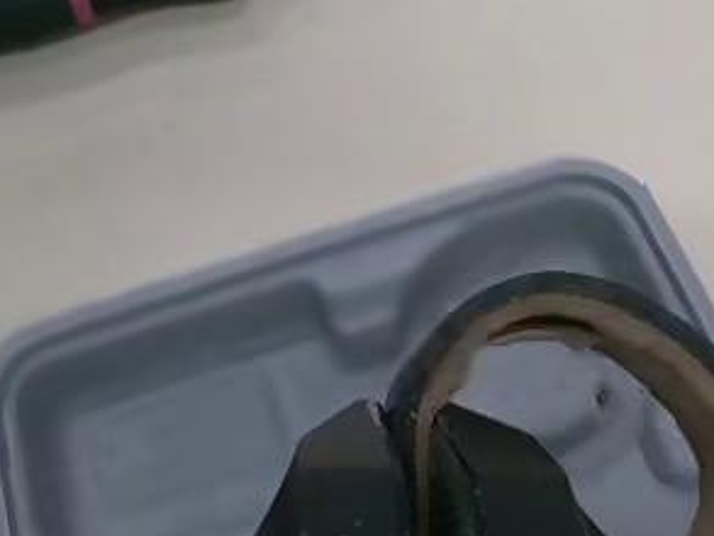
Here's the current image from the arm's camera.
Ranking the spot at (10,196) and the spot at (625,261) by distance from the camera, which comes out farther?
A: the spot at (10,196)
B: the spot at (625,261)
A
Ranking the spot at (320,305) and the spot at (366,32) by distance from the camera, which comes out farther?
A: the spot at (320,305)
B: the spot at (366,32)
B
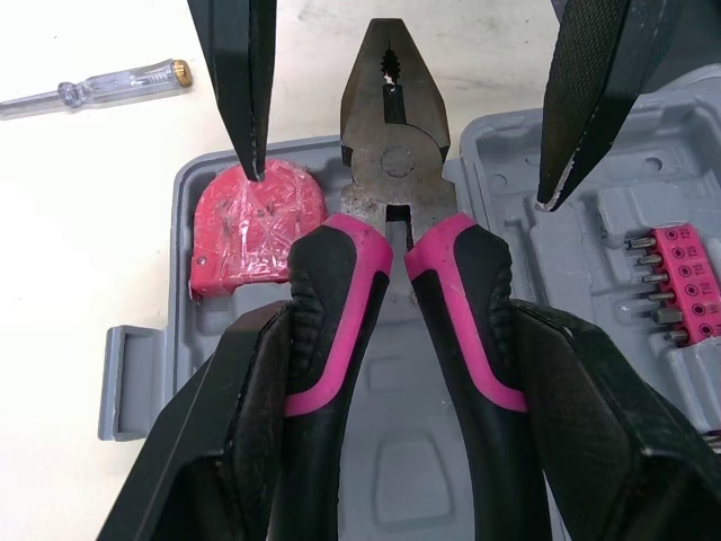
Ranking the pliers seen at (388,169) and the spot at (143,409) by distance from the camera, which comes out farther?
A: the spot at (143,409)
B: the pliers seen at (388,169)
A
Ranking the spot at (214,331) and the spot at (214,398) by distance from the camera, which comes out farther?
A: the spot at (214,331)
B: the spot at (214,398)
A
